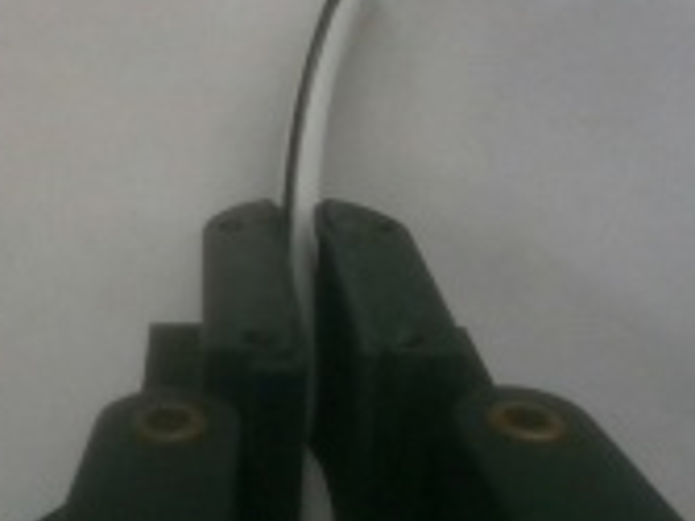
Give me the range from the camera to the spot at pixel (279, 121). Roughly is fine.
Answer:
0.13 metres
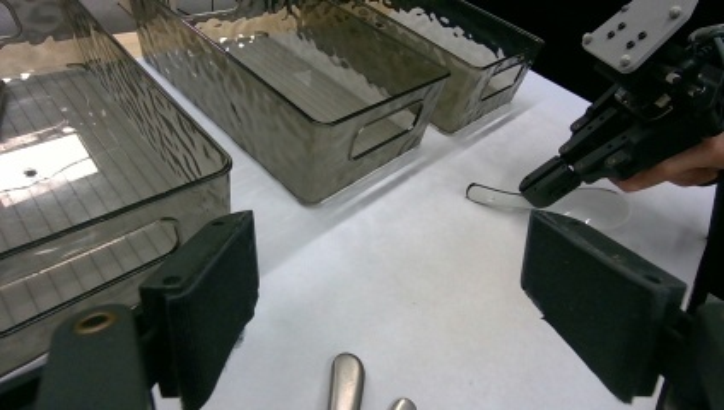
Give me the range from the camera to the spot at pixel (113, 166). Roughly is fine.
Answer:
0.26 metres
